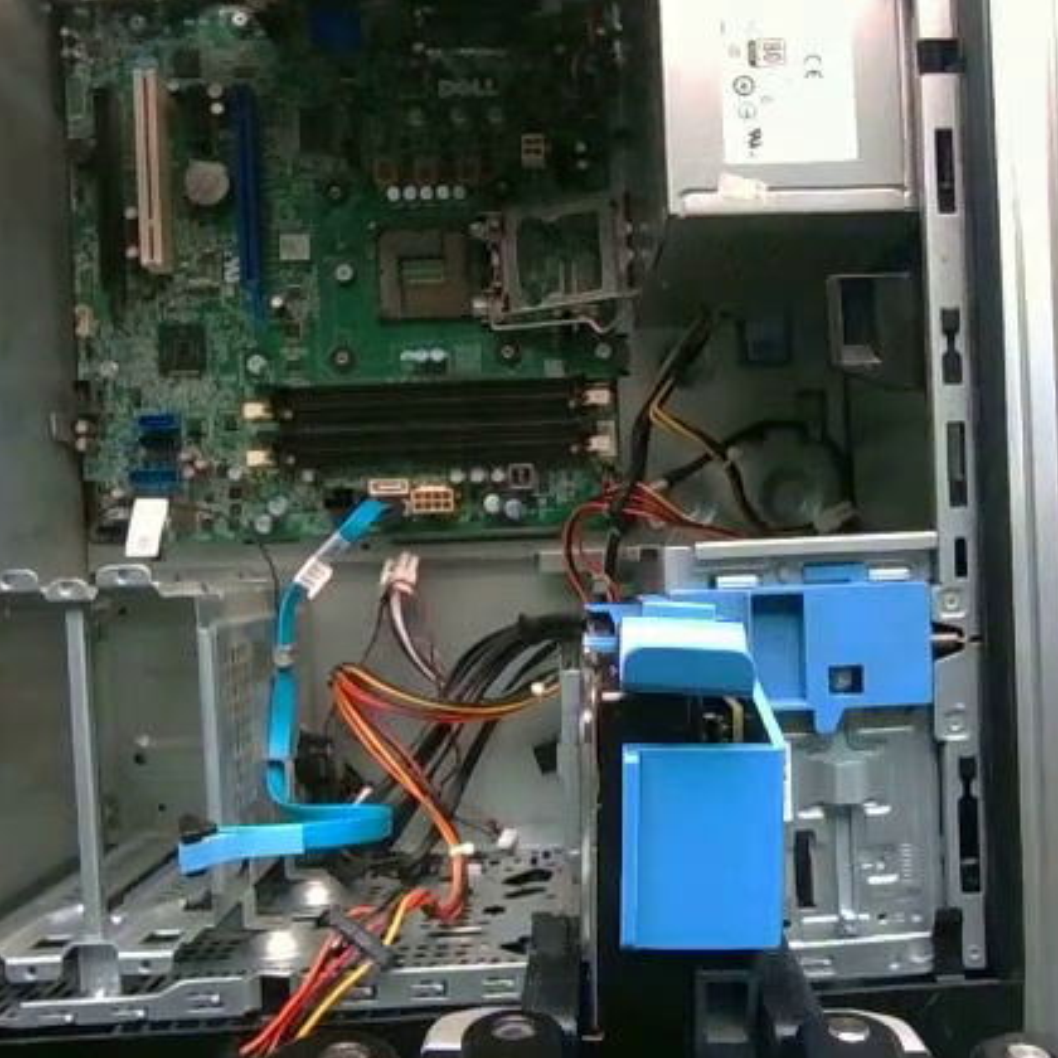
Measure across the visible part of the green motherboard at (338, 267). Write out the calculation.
Physical span ≈ 24.6 cm
Opposite edges: (75, 277), (621, 257)
Span in the image = √((621 − 75)² + (277 − 257)²) = 546 px
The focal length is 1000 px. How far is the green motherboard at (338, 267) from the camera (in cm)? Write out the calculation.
Distance from the camera = focal length × physical span / span in the image = 1000 × 24.6 / 546 = 45.1 cm
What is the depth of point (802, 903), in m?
0.32
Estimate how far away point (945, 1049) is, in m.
0.31
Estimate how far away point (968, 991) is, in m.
0.31
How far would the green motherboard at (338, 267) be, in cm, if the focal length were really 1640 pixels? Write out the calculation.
Distance from the camera = focal length × physical span / span in the image = 1640 × 24.6 / 546 = 73.9 cm
